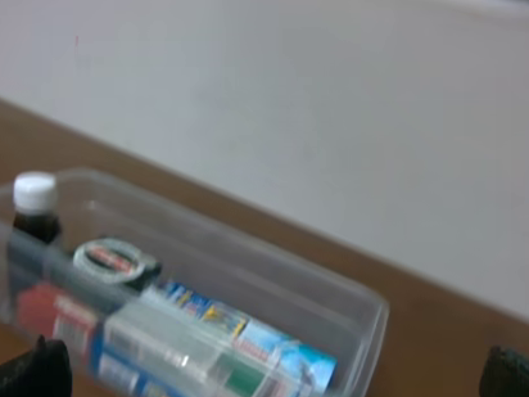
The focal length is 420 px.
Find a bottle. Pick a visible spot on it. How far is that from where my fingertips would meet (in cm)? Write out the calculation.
Where the fingertips would meet: at (273, 377), depth ≈ 9.5 cm
Bottle: at (35, 185), depth ≈ 32.0 cm
Forward = object depth − fingertip depth = 32.0 − 9.5 = 22.5 cm
Right of the fingertips ≈ -18.5 cm
Down from the fingertips ≈ -6.5 cm
Straight-line distance = √(forward² + right² + down²) = √(22.5² + (-18.5)² + (-6.5)²) = 29.8 cm
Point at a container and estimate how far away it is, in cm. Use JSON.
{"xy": [322, 308], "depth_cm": 34.9}
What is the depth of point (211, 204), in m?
0.65
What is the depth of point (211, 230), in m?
0.37
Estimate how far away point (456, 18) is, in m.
0.49
